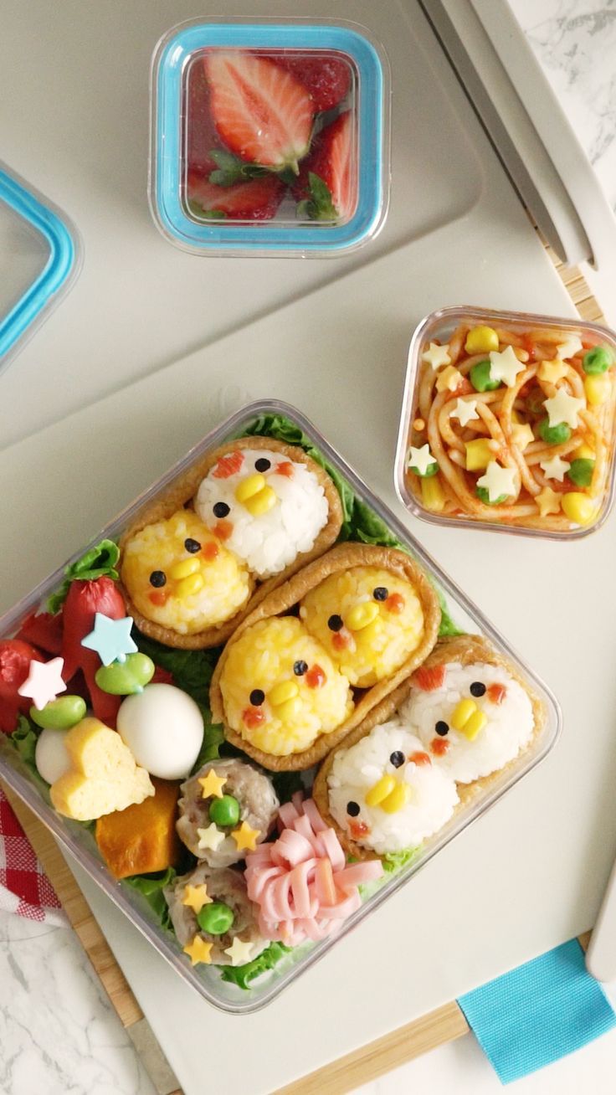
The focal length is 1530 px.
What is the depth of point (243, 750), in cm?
42.5
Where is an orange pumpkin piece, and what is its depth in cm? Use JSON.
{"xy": [141, 834], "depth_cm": 41.8}
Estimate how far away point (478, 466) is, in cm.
44.5
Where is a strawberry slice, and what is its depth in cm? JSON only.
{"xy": [259, 109], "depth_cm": 45.1}
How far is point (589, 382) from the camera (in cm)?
44.4
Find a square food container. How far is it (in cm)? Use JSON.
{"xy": [269, 137], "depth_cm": 44.9}
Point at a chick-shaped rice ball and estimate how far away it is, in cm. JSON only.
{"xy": [282, 688], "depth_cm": 41.4}
